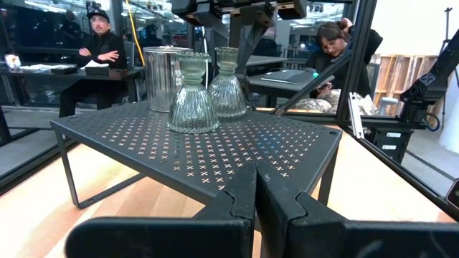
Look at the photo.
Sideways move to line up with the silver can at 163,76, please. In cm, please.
Should be 11.2 cm to the left.
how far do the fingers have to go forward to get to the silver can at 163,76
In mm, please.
Still 252 mm.
